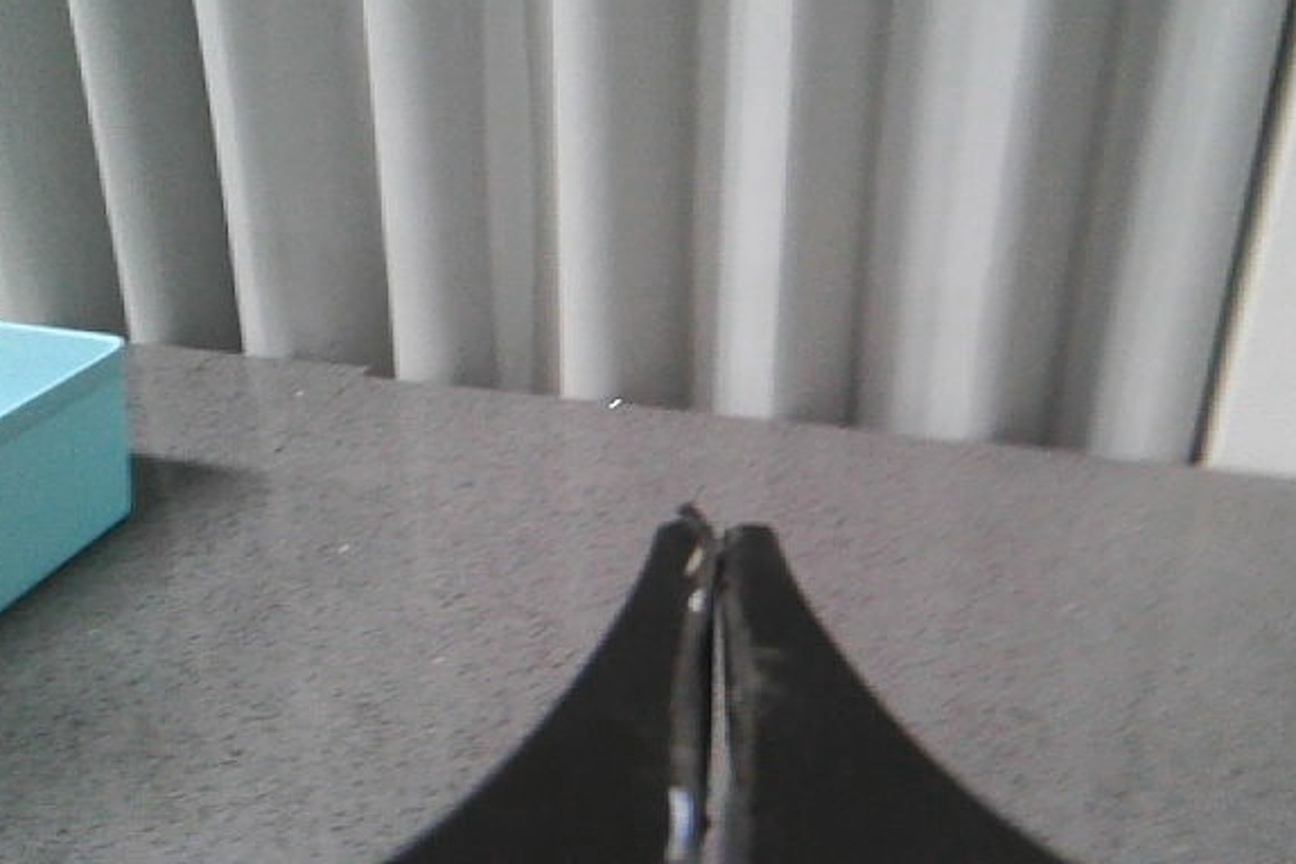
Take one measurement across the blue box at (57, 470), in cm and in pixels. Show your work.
True span: about 12.5 cm
Endpoints: (57, 330), (57, 567)
Span in the image = 567 - 330 = 237 px
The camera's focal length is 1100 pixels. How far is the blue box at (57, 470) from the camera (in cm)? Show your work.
Distance = focal length * true span / span in the image = 1100 * 12.5 / 237 = 58.0 cm
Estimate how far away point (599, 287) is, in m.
0.736
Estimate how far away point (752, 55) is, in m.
0.664
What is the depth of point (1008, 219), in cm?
67.2
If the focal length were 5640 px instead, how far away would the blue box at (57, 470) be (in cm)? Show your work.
Distance = focal length * true span / span in the image = 5640 * 12.5 / 237 = 297.5 cm
